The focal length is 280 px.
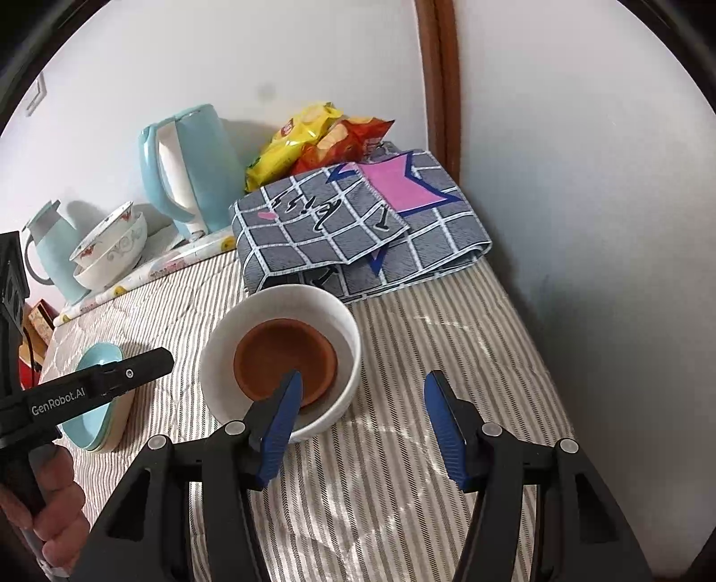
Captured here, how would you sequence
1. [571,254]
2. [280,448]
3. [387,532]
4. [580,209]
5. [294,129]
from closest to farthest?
[280,448]
[387,532]
[580,209]
[571,254]
[294,129]

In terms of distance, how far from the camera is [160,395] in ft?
0.752

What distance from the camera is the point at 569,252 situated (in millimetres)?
270

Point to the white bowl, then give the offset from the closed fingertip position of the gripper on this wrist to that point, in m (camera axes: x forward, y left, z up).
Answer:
(345, 323), offset (0.066, 0.014, 0.024)

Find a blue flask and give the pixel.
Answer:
(49, 251)

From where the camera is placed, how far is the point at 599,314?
0.774 ft

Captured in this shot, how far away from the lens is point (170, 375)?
0.241m

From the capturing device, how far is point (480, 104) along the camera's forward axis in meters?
0.328

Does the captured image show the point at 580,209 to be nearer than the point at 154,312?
Yes

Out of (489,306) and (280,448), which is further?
(489,306)

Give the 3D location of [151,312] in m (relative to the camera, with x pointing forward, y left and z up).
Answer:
(0.311, 0.304, -0.011)

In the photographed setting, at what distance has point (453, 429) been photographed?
79mm

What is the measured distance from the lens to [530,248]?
0.352 meters

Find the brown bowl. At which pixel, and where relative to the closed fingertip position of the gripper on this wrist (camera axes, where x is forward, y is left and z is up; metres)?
[287, 358], offset (0.066, 0.057, -0.003)

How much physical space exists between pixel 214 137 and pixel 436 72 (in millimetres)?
385

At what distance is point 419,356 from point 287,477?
0.148 m

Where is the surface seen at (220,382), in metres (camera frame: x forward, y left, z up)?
(0.183, 0.108, -0.058)

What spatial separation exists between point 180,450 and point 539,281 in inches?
17.20

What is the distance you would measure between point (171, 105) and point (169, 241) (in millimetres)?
265

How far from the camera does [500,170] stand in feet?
1.185
